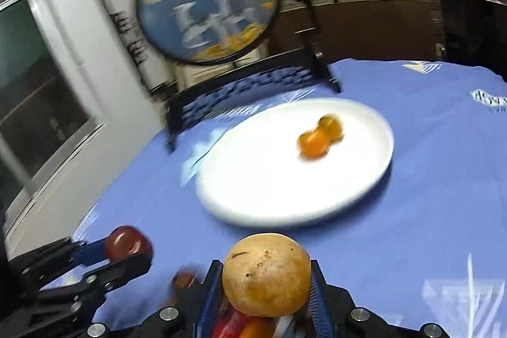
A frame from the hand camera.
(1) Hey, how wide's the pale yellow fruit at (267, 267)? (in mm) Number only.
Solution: 38
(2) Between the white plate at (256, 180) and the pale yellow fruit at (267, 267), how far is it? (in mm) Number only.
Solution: 245
